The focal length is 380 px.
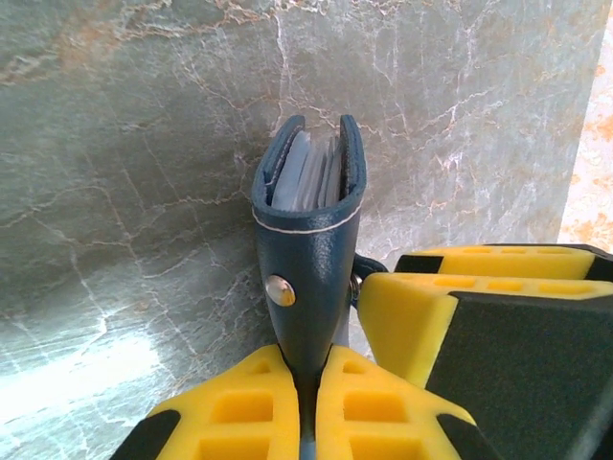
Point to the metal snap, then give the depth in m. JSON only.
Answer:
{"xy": [281, 289], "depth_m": 0.072}

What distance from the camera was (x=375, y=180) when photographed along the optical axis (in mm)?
184

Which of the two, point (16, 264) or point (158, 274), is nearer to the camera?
point (16, 264)

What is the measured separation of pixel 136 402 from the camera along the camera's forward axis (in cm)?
11.9

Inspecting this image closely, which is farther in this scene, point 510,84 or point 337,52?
point 510,84

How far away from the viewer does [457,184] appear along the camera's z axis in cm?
24.9

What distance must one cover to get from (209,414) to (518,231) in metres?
0.380

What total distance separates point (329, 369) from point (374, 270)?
0.184 ft

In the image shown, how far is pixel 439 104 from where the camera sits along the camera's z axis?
0.693 feet

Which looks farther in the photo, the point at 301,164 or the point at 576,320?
the point at 301,164

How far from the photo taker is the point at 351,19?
15.0cm

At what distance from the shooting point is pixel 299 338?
76mm

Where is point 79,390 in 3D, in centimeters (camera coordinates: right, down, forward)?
(-6.3, 4.5, 10.6)

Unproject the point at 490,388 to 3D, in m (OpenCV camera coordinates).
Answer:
(0.043, 0.036, 0.084)

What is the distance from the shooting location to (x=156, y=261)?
0.375ft

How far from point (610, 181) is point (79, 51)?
588 mm

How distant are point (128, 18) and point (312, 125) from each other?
0.236 feet

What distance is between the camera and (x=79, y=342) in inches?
4.07
